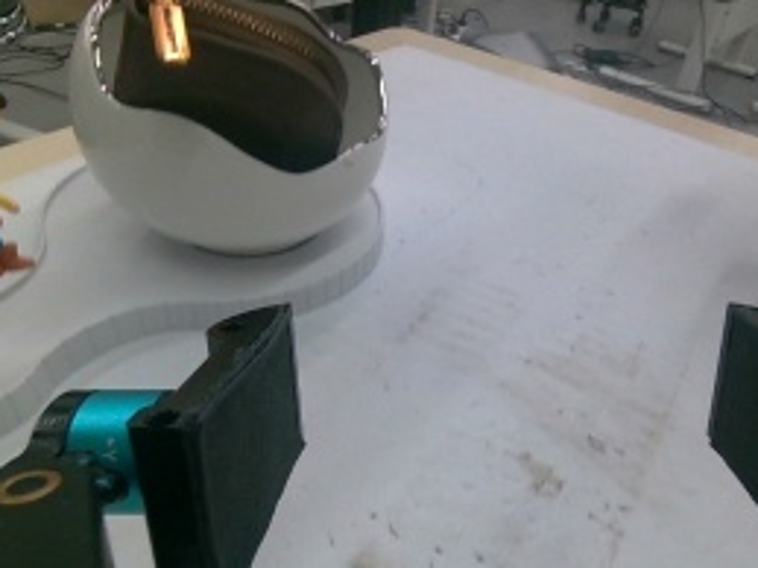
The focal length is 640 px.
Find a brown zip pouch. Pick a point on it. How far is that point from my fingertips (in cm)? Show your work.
Where the fingertips would meet: at (505, 381), depth ~ 11.4 cm
Brown zip pouch: at (259, 86), depth ~ 22.7 cm
Ahead = object depth - fingertip depth = 22.7 - 11.4 = 11.3 cm
Right of the fingertips ~ -7.8 cm
Down from the fingertips ~ -9.8 cm
Distance = sqrt(ahead**2 + right**2 + down**2) = sqrt(11.3**2 + (-7.8)**2 + (-9.8)**2) = 16.9 cm
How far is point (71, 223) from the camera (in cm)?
30.4
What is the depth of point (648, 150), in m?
0.507
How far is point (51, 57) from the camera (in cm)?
200.8
